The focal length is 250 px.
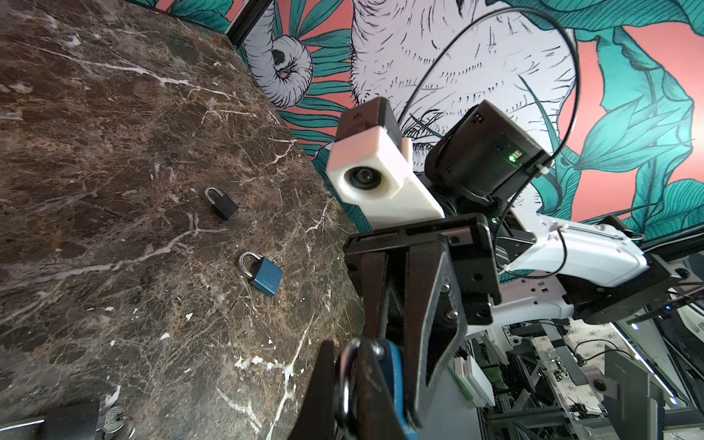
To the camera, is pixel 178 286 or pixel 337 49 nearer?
pixel 178 286

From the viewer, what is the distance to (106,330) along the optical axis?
22.2 centimetres

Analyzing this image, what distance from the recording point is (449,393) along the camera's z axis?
0.683 meters

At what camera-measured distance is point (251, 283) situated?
1.160 feet

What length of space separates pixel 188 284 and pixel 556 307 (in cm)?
49.9

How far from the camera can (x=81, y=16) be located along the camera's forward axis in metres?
0.341

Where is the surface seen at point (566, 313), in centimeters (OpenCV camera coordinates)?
(31.9, 13.7, 35.5)

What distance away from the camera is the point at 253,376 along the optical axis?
303mm

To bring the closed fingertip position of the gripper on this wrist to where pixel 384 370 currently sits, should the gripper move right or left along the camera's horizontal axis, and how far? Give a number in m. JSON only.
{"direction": "right", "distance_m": 0.018}

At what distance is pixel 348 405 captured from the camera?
0.071 metres

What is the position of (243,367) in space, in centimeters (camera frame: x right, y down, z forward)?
(-12.2, 17.6, 29.9)

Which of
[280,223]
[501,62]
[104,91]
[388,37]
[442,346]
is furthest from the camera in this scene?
[388,37]

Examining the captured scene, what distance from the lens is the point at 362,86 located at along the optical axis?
0.644 metres

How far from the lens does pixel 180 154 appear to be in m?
0.364

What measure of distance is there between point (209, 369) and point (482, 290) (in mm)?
285

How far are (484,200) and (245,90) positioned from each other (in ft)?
1.893

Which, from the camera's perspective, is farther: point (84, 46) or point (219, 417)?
point (84, 46)

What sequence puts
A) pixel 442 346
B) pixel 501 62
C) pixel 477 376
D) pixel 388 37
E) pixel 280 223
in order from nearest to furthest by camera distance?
pixel 442 346
pixel 280 223
pixel 501 62
pixel 388 37
pixel 477 376

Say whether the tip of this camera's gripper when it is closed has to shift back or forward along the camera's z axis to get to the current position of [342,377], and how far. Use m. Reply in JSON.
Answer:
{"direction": "back", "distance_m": 0.018}

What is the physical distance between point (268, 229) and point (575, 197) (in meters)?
0.708

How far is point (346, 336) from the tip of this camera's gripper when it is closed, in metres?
0.409

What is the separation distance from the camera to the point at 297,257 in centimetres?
46.2

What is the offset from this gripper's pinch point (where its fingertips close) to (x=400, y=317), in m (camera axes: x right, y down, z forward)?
(0.033, 0.007, 0.050)

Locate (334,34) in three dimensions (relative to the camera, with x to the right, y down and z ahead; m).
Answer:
(-0.026, -0.418, 0.624)

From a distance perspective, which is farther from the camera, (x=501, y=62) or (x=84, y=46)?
(x=501, y=62)

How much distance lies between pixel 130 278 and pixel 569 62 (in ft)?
2.646

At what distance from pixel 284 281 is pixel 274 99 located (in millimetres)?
536
